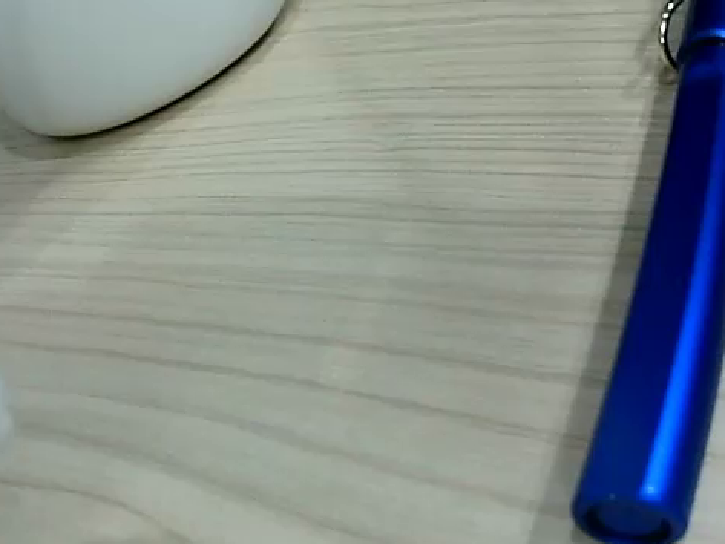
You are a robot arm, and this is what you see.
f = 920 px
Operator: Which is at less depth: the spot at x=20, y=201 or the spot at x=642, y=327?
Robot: Closer: the spot at x=642, y=327
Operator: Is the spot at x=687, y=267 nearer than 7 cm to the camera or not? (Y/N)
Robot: N
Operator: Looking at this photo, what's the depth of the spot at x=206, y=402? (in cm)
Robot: Approximately 11.7 cm.
